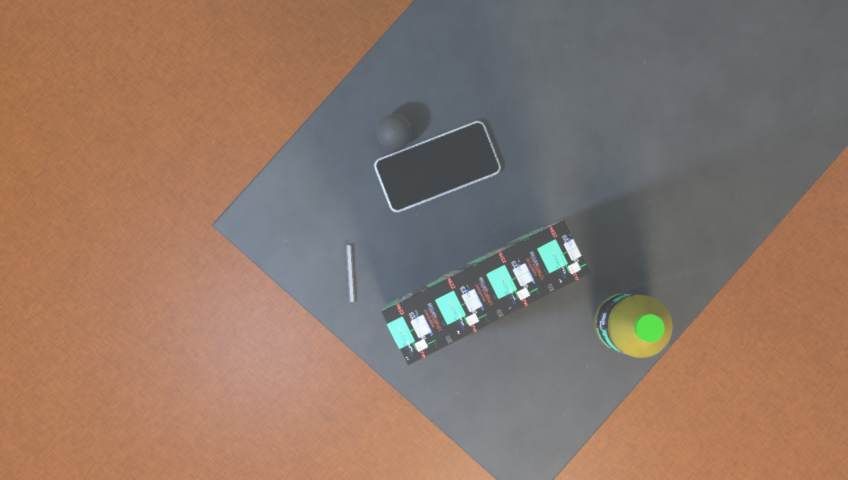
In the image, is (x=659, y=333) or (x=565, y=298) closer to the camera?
(x=659, y=333)

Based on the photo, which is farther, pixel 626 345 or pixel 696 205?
pixel 696 205

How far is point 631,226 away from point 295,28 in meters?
1.141

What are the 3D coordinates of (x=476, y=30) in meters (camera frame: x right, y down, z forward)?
(0.064, -0.255, 1.452)

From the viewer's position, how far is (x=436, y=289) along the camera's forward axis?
3.808ft

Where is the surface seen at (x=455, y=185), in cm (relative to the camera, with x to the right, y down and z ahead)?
(3.8, -6.6, 143.7)

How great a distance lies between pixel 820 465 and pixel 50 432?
152.8cm

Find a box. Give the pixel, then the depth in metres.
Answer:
[484, 291], 1.161 metres

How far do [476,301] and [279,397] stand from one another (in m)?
1.272

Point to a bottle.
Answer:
(633, 324)

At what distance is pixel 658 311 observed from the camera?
4.310ft

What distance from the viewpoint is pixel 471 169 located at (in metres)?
1.438

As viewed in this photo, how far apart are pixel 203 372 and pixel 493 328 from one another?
1068 mm

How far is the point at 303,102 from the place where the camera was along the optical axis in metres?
2.379

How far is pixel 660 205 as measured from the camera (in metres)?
1.448

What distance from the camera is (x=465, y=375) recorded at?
4.721ft

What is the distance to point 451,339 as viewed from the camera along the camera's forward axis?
3.804ft

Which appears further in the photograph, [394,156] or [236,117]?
[236,117]

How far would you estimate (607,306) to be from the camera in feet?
4.556
